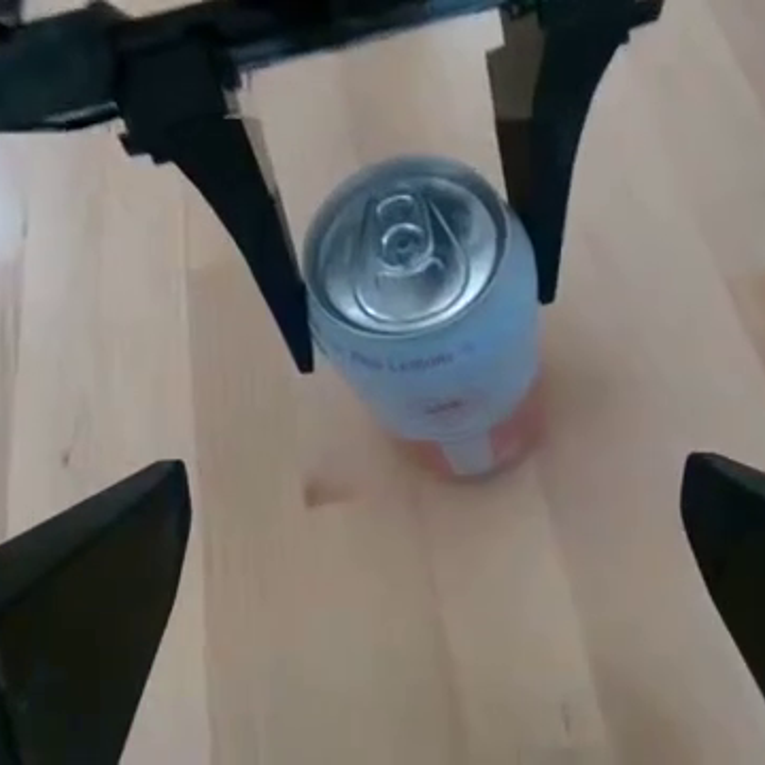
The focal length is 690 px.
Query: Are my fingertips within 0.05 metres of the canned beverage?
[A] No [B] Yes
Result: A
